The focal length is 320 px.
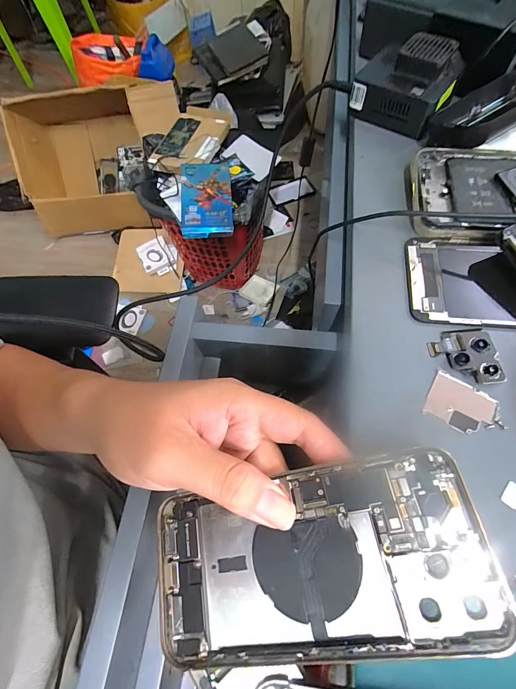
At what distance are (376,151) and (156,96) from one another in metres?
1.001

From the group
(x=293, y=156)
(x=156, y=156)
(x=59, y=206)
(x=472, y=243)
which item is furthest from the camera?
(x=293, y=156)

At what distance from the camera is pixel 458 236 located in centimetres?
24.2

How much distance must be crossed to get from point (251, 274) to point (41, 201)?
0.791 metres

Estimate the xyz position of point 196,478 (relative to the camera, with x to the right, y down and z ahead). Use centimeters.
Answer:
(-3.0, 6.5, 15.7)

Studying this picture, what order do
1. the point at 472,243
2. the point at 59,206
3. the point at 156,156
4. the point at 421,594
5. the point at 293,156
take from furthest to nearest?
1. the point at 293,156
2. the point at 59,206
3. the point at 156,156
4. the point at 472,243
5. the point at 421,594

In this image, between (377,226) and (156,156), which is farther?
(156,156)

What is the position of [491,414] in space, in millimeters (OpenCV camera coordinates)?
(141, 42, 194)

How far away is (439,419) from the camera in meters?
0.196

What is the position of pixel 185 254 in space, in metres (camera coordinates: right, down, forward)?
(-0.218, -0.270, 0.964)

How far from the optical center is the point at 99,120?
1.195 m

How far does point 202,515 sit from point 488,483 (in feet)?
0.531

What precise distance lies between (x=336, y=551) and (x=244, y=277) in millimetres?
964

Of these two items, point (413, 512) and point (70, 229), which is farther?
point (70, 229)

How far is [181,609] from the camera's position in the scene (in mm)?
167

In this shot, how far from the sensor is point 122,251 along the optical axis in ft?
4.082

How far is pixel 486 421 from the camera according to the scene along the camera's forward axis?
0.193 metres

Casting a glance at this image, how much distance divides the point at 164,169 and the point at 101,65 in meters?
0.967

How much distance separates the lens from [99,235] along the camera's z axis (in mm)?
1231

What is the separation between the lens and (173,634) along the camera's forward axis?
0.163m

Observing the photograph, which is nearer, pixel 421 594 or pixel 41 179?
pixel 421 594

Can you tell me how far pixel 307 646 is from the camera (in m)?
0.145

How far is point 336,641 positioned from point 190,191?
0.809 metres
